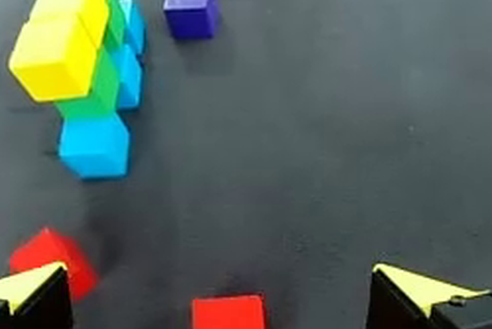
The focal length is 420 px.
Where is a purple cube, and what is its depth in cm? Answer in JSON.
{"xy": [191, 8], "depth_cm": 26.6}
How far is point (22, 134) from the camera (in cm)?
27.0
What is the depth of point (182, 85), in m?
0.272
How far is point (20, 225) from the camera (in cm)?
23.3
